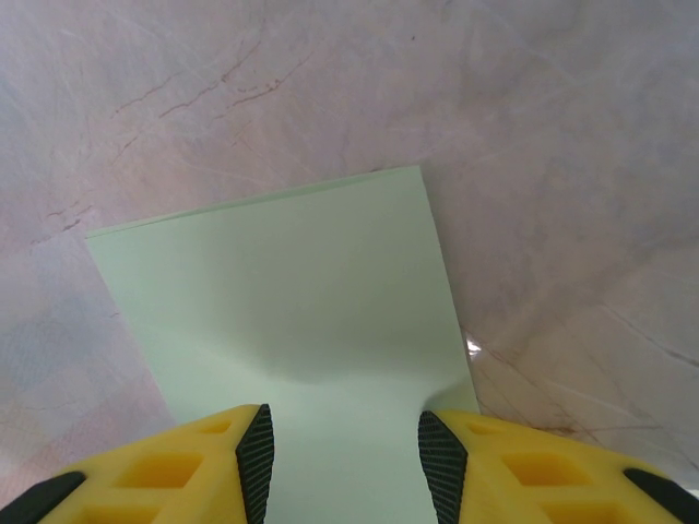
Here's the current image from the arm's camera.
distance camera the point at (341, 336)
9.1 centimetres
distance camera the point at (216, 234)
9.3 centimetres
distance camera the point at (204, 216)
9.3 centimetres
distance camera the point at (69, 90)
9.4 centimetres
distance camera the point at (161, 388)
12.9 centimetres
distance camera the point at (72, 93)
9.4 centimetres
